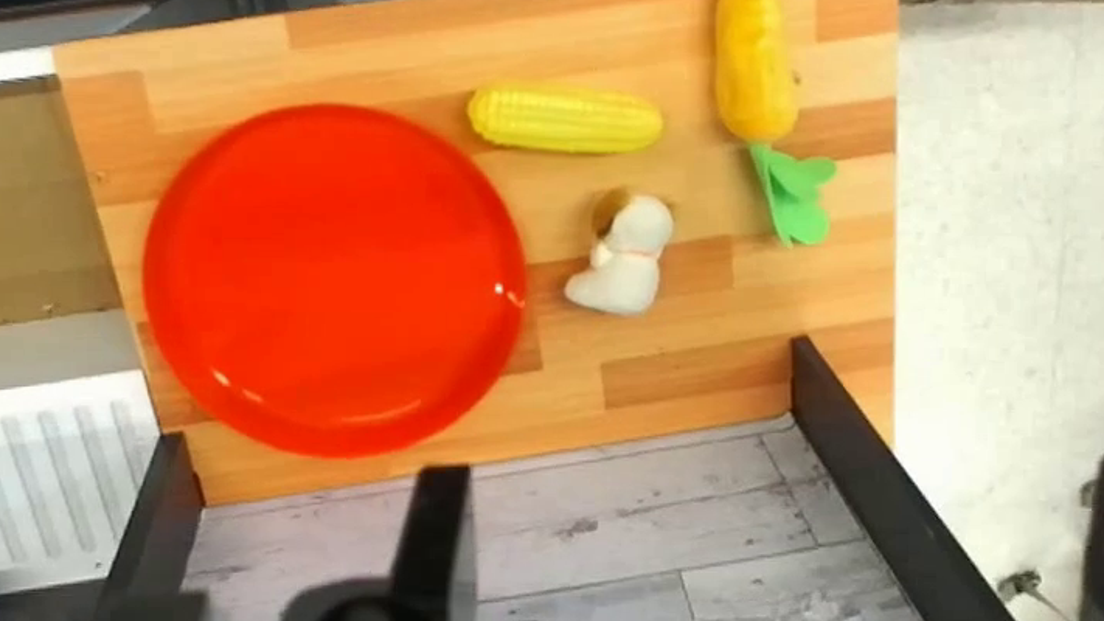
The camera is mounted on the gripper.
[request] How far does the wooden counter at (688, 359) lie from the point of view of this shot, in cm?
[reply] Approx. 61cm
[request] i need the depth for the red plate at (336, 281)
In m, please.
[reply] Approx. 0.57m
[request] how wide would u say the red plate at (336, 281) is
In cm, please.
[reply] Approx. 19cm
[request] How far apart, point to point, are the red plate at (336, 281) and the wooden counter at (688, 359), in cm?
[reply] Approx. 19cm
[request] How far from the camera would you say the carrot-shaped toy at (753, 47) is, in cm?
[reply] Approx. 52cm
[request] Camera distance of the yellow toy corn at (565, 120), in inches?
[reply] Approx. 21in
